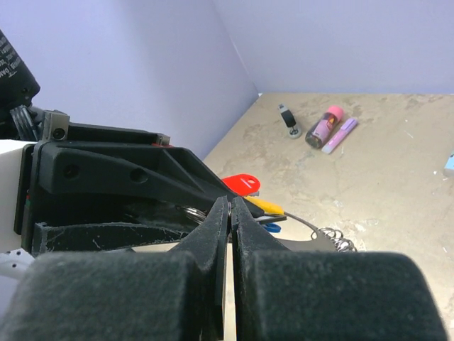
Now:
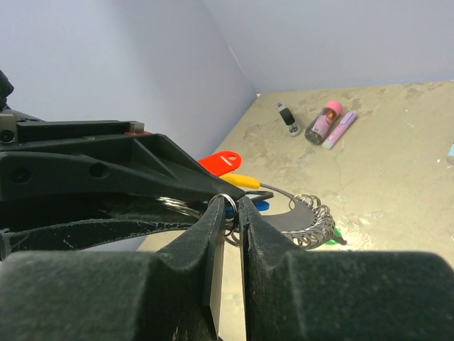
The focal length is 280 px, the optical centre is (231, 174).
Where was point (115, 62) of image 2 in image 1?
[120, 53]
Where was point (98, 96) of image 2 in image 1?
[100, 87]
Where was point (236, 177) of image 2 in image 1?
moved
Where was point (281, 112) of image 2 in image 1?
[282, 114]
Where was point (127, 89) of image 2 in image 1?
[130, 81]
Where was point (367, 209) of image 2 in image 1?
[363, 216]
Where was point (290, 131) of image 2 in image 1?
[290, 133]
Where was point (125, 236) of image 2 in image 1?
moved
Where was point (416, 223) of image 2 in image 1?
[410, 232]
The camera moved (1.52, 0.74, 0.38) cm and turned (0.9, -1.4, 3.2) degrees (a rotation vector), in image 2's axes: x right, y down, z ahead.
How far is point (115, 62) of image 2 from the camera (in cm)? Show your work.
In image 1: (120, 53)
Lens distortion: small
Corrected for the turn = (120, 53) rotated by (-0.9, 1.4, -3.2) degrees = (122, 65)
Parallax in x = 122 - 115 = 7 px, too small to triangulate
Depth ≈ 73.7 cm
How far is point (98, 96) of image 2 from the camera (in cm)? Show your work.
In image 1: (100, 87)
Lens distortion: small
Corrected for the turn = (100, 87) rotated by (-0.9, 1.4, -3.2) degrees = (104, 100)
Parallax in x = 104 - 98 = 6 px, too small to triangulate
Depth ≈ 72.3 cm
